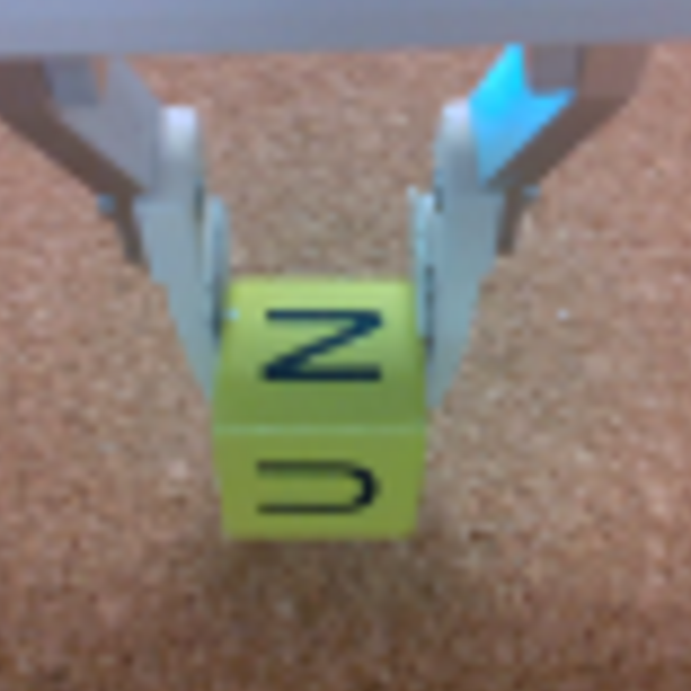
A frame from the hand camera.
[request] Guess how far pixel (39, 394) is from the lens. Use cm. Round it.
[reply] About 23 cm.
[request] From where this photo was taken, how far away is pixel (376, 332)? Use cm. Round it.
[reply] About 17 cm.
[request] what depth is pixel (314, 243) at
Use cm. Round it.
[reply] About 27 cm.
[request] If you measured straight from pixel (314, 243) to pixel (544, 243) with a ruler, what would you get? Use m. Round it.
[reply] About 0.07 m.
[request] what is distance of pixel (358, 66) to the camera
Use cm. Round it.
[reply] About 32 cm.
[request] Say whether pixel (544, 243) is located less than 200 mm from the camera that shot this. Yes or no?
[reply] No.
